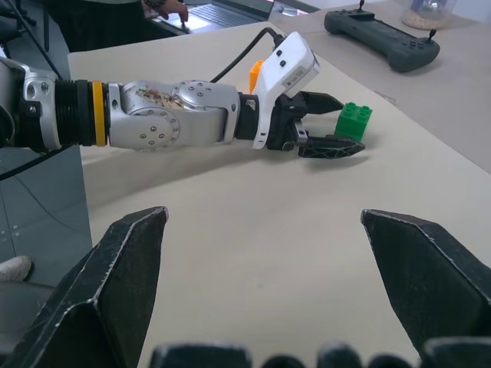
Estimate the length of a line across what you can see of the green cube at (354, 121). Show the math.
Physical size: about 3.0 cm
Edge pixels: (338, 116), (366, 125)
Apparent size = sqrt((366 - 338)^2 + (125 - 116)^2) = 29 px
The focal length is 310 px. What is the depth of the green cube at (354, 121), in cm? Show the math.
Depth = focal length * physical size / apparent size = 310 * 3.0 / 29 = 32.1 cm
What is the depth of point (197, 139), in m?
0.295
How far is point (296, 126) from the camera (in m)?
0.302
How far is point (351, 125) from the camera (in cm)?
33.1
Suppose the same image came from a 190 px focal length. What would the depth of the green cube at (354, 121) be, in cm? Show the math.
Depth = focal length * physical size / apparent size = 190 * 3.0 / 29 = 19.7 cm
